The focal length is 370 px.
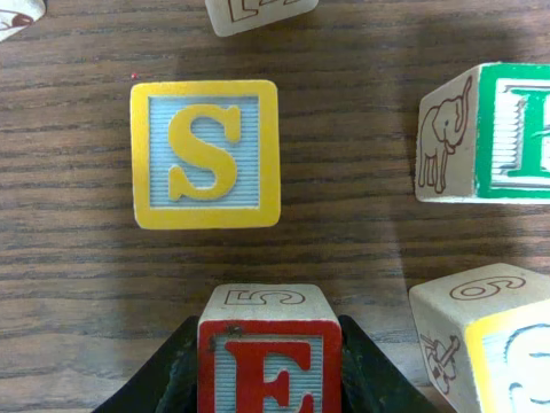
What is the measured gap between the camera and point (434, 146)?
96 millimetres

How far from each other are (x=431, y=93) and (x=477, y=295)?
0.171 feet

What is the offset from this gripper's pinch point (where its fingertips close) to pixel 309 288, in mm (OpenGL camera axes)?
(14, 12, -7)

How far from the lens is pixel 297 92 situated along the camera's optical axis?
105 mm

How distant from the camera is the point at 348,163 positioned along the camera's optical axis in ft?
0.349

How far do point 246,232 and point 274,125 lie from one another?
1.55 inches

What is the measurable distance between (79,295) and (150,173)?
0.054 meters

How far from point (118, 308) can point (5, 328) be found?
0.111ft

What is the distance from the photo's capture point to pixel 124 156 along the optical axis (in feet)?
0.341

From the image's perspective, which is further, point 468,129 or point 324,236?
point 324,236

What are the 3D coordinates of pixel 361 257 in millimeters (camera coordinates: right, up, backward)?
(25, -15, -108)

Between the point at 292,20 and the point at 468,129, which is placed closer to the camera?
the point at 468,129

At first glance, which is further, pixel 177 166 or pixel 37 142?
pixel 37 142

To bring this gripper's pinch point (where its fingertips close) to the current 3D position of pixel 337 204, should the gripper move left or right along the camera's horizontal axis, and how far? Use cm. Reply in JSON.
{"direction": "right", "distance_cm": 2.2}

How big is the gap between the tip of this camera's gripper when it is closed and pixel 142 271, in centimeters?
3.8

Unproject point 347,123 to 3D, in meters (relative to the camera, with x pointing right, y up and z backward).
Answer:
(0.020, 0.023, -0.106)

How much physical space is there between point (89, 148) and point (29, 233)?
0.030 metres

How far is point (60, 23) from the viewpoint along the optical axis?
102mm

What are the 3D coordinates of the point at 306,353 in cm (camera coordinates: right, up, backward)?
(0.6, -3.0, -7.6)

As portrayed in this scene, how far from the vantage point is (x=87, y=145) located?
103mm

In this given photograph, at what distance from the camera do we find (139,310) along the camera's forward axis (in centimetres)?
10.6

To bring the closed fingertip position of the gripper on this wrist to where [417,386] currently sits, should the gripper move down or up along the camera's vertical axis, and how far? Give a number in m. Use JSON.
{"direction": "down", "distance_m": 0.019}

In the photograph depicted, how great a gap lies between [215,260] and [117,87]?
56mm

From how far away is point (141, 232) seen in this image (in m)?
0.105

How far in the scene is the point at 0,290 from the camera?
10.4 centimetres
